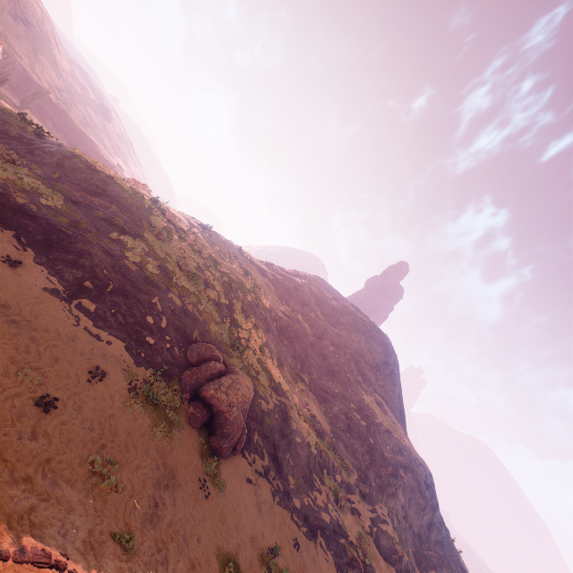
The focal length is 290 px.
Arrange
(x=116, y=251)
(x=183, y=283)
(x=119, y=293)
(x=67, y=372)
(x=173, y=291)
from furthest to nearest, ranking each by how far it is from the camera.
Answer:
(x=183, y=283) → (x=173, y=291) → (x=116, y=251) → (x=119, y=293) → (x=67, y=372)

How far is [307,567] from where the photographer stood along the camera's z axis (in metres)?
14.1

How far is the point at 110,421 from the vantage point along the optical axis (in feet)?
32.2

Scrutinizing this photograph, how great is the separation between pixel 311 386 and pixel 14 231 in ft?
86.1

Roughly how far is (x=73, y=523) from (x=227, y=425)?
773 cm

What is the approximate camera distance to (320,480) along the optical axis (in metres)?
19.6

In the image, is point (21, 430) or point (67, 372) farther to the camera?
point (67, 372)

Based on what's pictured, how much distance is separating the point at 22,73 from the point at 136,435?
244 ft

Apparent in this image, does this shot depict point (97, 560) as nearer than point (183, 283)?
Yes

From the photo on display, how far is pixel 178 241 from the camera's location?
22062mm

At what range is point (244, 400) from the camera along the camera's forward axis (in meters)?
14.9

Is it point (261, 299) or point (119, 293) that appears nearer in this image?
point (119, 293)

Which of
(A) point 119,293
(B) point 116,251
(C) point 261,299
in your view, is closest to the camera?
(A) point 119,293

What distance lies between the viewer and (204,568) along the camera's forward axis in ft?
28.6

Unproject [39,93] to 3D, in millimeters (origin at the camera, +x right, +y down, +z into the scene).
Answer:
(-42563, -33293, 49438)

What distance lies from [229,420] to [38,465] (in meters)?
7.94

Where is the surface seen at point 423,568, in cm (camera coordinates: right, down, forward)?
(1315, 2721, 2759)

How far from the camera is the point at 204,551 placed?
364 inches

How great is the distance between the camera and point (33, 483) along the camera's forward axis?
20.5ft

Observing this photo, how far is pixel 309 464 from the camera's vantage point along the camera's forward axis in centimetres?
1941

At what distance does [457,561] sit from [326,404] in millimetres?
22965

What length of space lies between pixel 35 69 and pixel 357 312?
3221 inches

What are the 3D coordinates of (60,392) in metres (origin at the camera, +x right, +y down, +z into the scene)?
(-7.02, 3.29, 8.89)
